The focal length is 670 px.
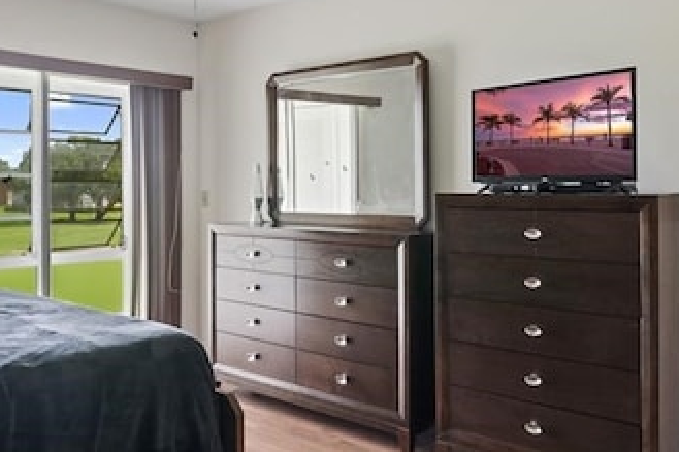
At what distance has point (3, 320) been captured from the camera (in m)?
2.24

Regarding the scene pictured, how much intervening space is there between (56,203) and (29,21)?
1.10m

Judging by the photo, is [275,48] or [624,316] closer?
[624,316]

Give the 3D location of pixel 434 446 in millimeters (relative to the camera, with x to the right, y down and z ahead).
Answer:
(437, 1066, 3438)

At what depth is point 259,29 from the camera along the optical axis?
14.6 feet

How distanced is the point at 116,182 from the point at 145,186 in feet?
0.66

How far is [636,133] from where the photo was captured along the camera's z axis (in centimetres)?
317

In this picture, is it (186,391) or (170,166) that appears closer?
(186,391)

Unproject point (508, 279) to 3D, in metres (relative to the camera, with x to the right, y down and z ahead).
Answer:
(0.69, 0.22, 3.01)

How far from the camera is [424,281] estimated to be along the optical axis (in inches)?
136

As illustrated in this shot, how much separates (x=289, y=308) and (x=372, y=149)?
3.32 ft

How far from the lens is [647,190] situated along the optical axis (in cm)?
316

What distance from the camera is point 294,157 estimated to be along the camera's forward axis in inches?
167

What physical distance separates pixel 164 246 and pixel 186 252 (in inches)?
9.8

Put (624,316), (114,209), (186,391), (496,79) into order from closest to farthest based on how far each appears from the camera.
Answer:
(186,391), (624,316), (496,79), (114,209)

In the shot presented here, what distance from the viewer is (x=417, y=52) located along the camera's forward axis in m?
3.74

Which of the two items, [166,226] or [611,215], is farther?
[166,226]

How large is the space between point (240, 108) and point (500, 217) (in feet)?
7.18

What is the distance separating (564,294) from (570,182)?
523 mm

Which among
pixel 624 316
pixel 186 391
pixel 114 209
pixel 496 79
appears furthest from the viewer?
pixel 114 209

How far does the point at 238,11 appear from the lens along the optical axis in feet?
14.7

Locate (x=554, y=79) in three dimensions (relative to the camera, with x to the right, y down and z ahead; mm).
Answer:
(949, -670, 3236)

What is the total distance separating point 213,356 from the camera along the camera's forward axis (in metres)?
4.14
